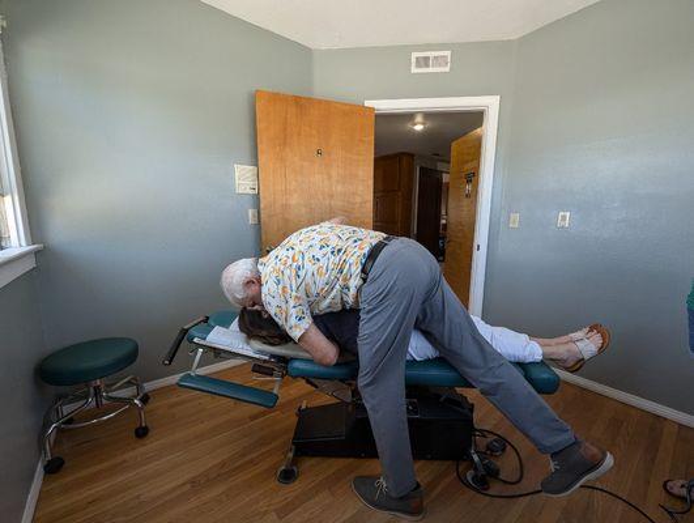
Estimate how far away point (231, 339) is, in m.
1.172
